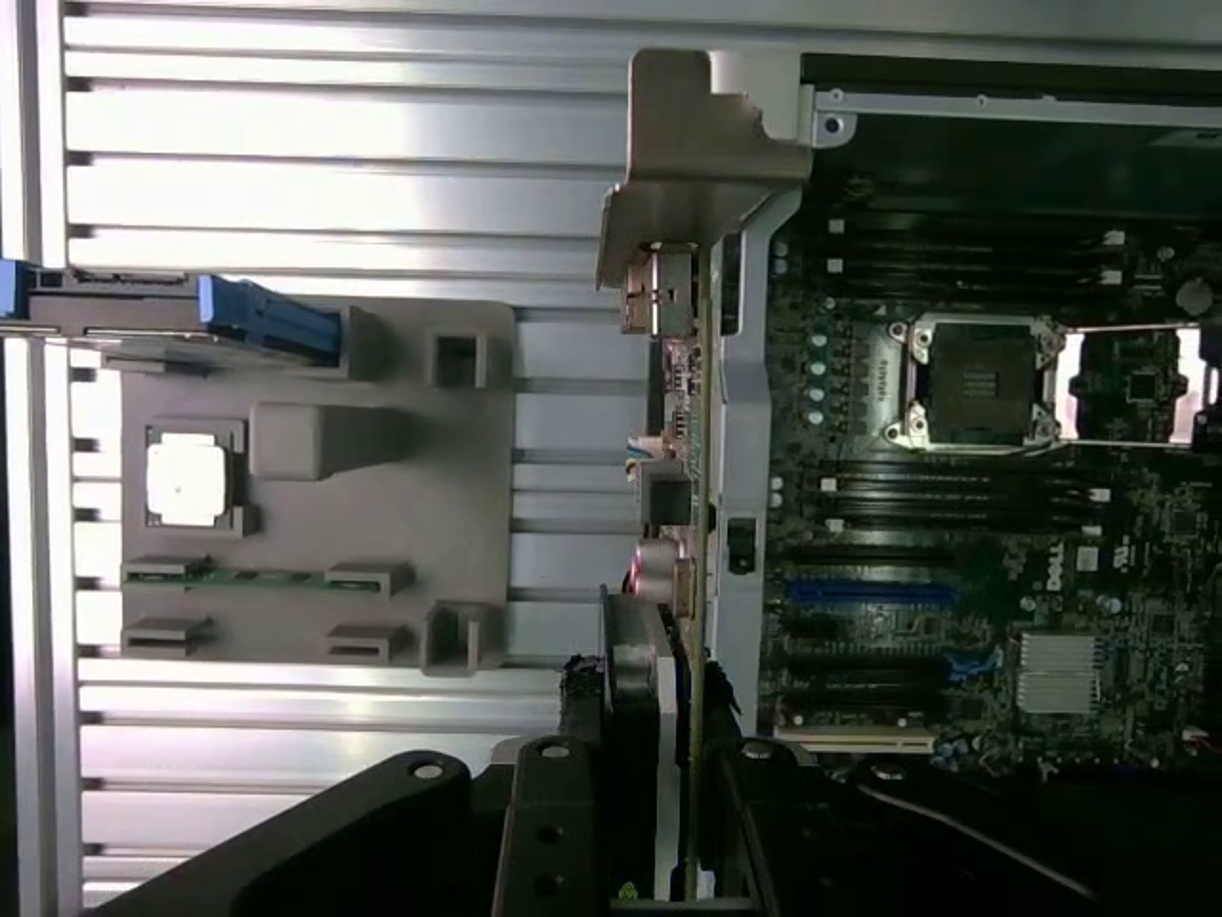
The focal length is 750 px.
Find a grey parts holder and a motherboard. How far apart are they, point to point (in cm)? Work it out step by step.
Grey parts holder: at (426, 501), depth ≈ 42.4 cm
Motherboard: at (995, 562), depth ≈ 41.4 cm
Offset across the image ≈ 31.9 cm
Depth offset = 42.4 - 41.4 = 1.0 cm
Straight-line distance = sqrt(offset across the image^2 + depth offset^2) = sqrt(31.9^2 + 1.0^2) = 31.9 cm
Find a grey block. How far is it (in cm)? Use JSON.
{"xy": [464, 631], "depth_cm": 41.3}
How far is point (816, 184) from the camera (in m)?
0.365
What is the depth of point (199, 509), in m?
0.406
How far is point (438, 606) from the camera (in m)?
0.419
